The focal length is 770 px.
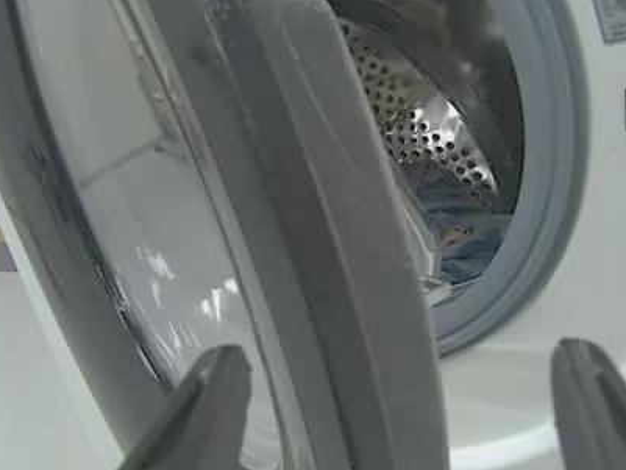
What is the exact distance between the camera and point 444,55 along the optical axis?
0.728 meters

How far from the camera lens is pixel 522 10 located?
0.357 metres

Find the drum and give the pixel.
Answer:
(422,102)

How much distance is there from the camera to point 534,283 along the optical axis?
421mm

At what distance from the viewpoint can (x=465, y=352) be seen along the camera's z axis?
47.2cm

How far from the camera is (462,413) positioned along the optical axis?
1.605 ft
